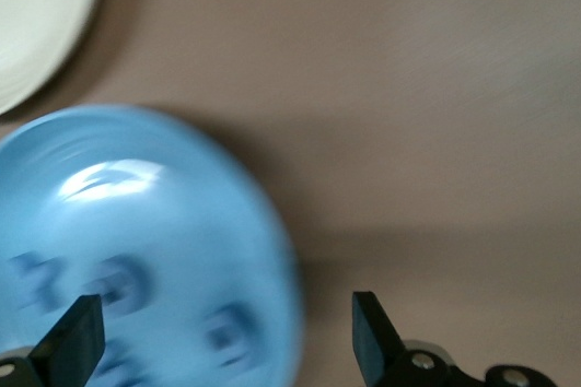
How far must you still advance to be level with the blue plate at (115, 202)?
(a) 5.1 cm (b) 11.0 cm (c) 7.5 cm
(c) 7.5 cm
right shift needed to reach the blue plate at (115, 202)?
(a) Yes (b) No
(b) No
